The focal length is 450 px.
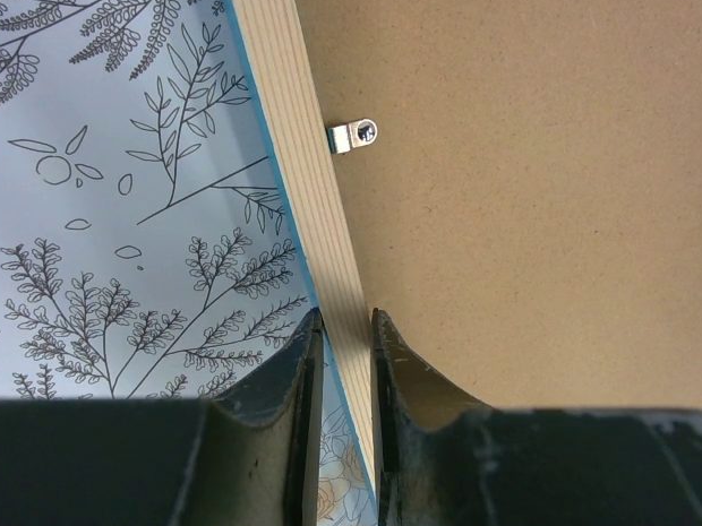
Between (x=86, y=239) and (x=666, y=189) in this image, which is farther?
(x=666, y=189)

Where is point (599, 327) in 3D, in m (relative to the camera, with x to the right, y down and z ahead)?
(0.110, 0.028, 0.193)

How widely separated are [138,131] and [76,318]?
0.199ft

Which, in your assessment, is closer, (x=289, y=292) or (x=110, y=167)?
(x=110, y=167)

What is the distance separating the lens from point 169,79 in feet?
0.40

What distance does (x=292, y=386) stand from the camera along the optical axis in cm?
8.4

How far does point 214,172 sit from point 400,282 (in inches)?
2.81

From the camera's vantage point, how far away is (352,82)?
128mm

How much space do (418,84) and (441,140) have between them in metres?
0.02

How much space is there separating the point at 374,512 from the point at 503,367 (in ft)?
0.31

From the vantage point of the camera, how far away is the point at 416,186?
144mm

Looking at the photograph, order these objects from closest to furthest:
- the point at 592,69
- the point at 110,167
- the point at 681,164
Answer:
the point at 110,167
the point at 592,69
the point at 681,164

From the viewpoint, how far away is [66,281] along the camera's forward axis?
131 millimetres

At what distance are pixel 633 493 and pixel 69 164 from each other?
0.458 ft

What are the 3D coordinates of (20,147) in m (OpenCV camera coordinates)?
(-0.087, -0.030, 0.116)

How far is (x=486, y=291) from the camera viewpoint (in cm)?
16.8

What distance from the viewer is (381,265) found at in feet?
0.50

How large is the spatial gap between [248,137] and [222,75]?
0.02 m

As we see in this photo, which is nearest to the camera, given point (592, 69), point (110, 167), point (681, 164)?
point (110, 167)

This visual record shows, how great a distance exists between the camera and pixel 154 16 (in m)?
0.12

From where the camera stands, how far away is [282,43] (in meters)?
0.11

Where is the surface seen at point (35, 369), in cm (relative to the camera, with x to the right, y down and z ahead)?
(-9.9, 3.3, 13.7)

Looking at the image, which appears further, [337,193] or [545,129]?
[545,129]
